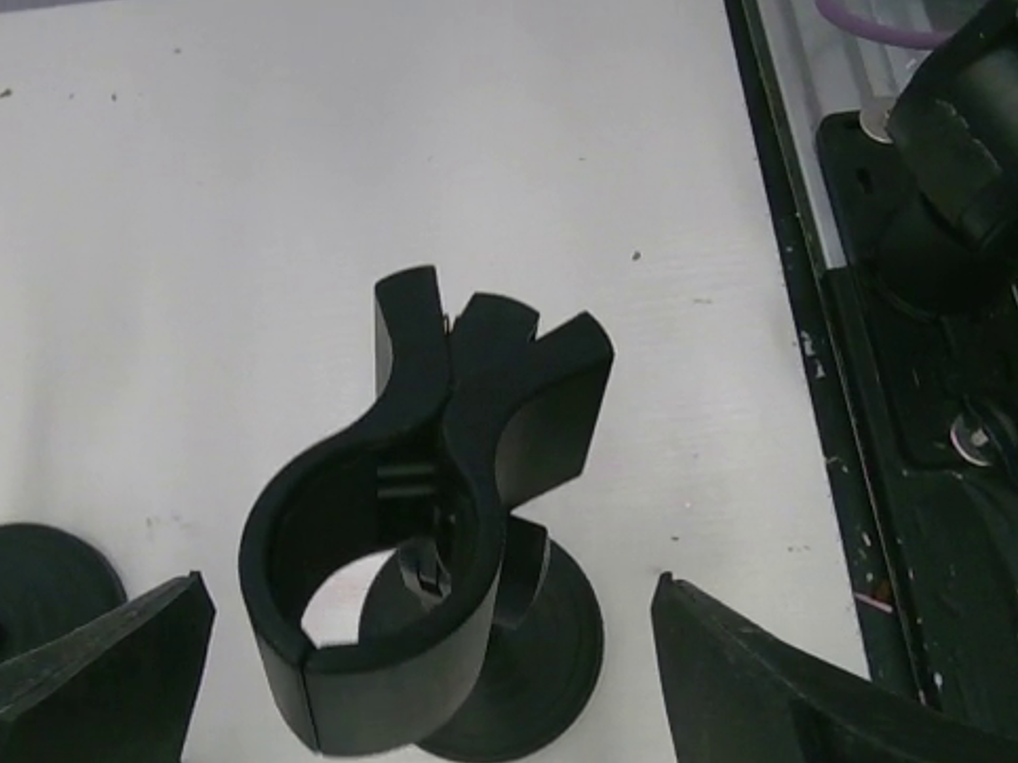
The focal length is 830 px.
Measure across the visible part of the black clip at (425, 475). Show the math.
True size ≈ 9.9 cm
Opposite edges: (416, 740), (433, 269)
Apparent size = √((433 − 416)² + (740 − 269)²) = 471 px
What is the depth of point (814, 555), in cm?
37.8
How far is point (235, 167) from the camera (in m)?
0.465
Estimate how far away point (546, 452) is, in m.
0.182
